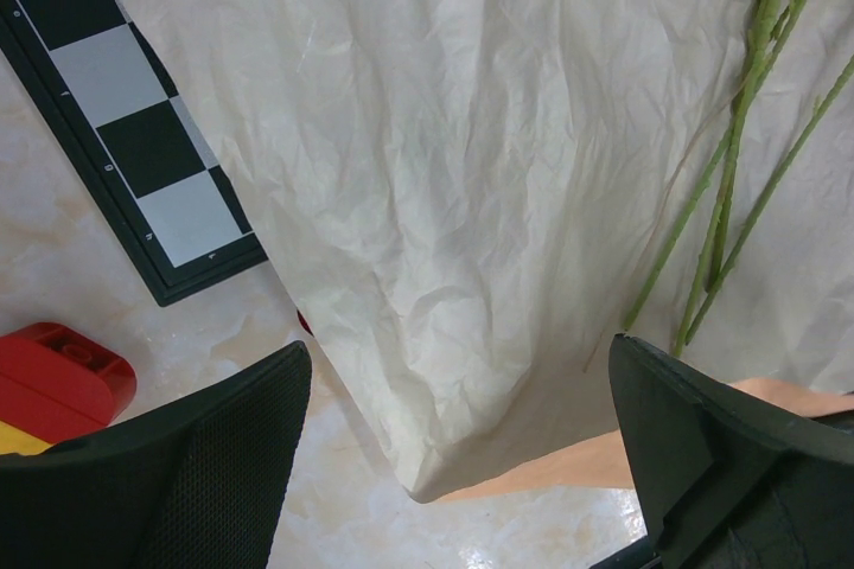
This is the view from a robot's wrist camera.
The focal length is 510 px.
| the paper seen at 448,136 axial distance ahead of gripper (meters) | 0.156 |
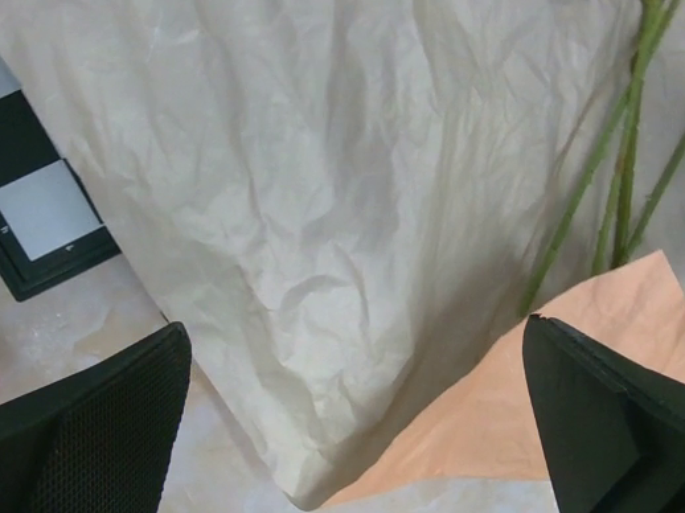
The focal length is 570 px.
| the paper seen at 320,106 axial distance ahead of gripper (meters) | 0.165 |
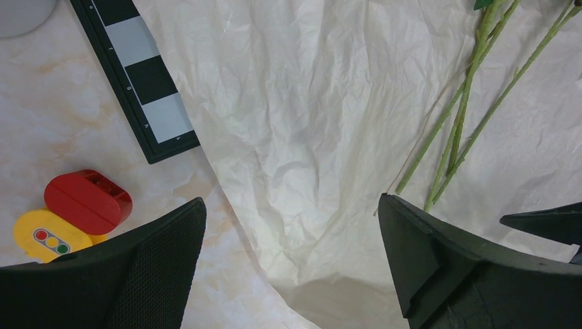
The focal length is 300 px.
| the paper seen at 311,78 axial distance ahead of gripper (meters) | 0.171 |
